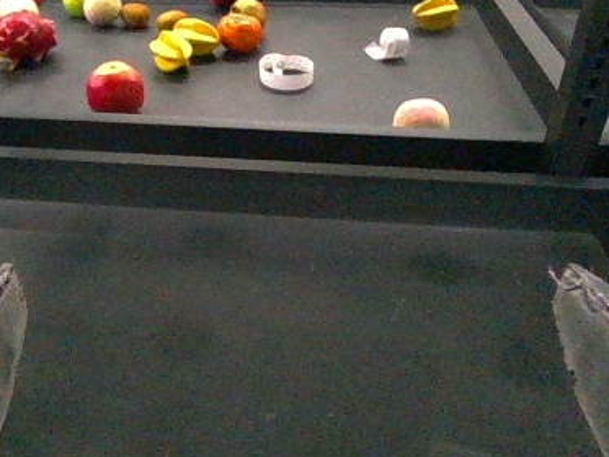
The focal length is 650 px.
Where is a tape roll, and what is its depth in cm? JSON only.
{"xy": [281, 70], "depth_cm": 117.4}
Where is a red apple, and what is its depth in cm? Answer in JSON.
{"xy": [115, 87], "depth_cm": 103.6}
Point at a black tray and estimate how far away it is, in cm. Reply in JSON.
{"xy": [263, 338], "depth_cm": 65.7}
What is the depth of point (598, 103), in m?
0.750
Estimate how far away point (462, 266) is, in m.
0.736
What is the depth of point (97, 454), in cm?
55.3
